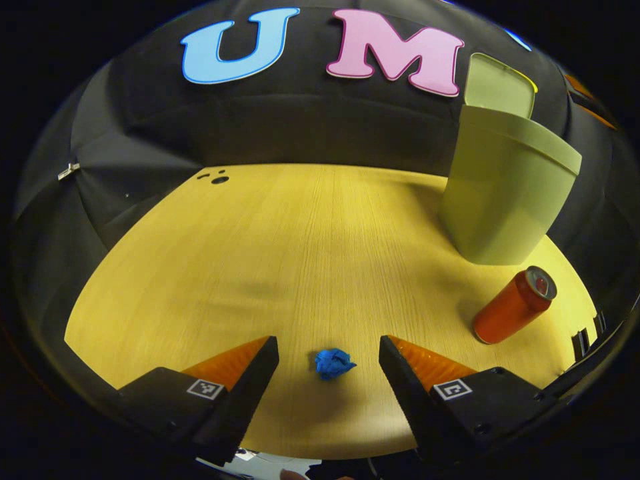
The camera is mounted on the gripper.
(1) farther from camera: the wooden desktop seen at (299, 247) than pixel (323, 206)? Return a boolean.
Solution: false
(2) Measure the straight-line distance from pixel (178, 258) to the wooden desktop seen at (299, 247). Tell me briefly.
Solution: Approximately 8.7 inches.
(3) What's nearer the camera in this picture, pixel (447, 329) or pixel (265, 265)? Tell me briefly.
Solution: Looks like pixel (447, 329).
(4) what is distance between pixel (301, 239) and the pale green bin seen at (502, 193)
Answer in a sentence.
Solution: It comes to 13.1 inches.
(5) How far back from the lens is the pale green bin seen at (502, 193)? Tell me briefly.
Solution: Around 8.4 inches.
